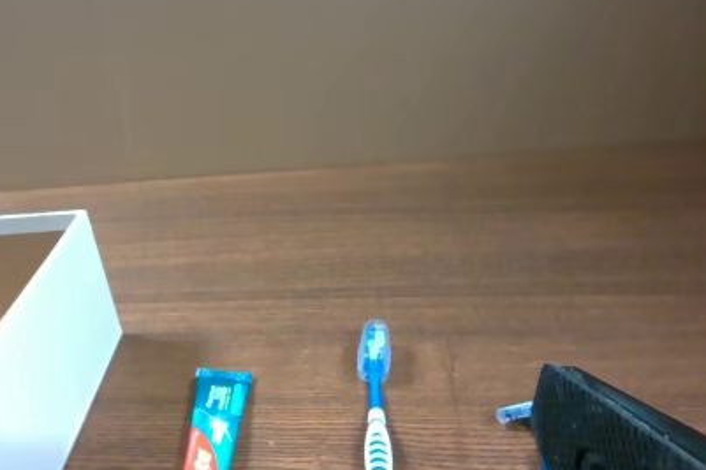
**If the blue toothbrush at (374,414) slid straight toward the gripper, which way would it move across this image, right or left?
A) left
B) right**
A) left

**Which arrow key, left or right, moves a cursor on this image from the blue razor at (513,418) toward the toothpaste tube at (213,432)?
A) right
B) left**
B) left

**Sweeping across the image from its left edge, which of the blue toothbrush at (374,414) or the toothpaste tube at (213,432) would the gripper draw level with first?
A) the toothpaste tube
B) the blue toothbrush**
A) the toothpaste tube

